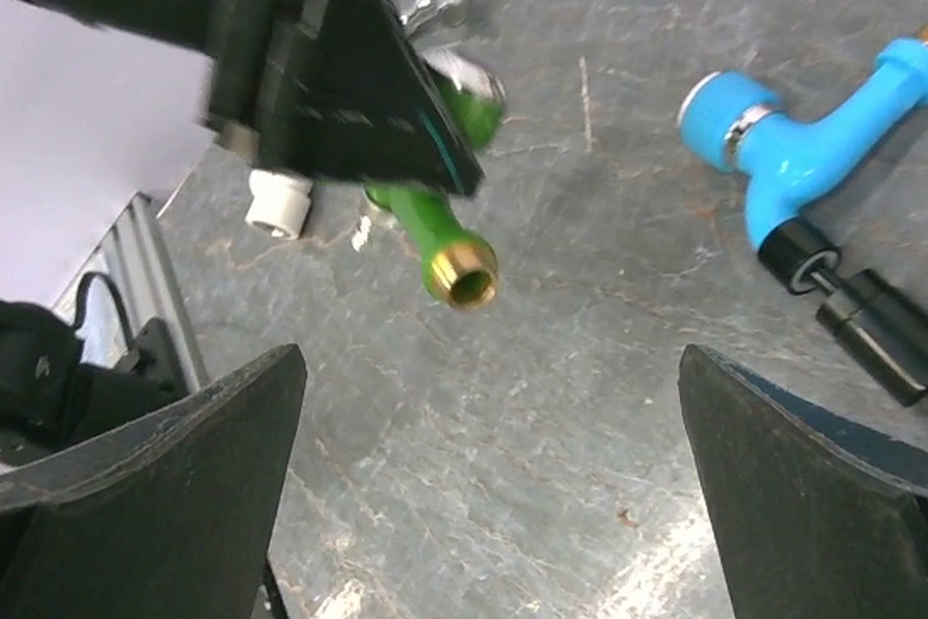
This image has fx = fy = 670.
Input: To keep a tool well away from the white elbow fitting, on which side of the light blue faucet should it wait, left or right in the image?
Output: Right
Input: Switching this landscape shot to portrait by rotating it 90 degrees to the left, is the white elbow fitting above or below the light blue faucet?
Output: Below
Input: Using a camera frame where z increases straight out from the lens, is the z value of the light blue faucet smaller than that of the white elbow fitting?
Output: Yes
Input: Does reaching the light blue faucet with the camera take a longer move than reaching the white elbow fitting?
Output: No
